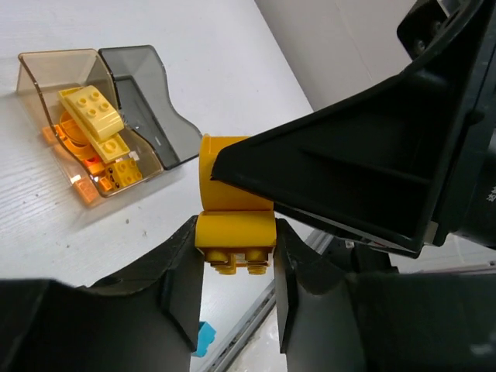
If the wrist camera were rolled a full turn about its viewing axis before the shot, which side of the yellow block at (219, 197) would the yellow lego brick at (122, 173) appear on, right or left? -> left
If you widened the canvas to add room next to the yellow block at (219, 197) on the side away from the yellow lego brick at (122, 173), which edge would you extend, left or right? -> right
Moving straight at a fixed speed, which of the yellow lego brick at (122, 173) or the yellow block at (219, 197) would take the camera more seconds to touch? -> the yellow lego brick
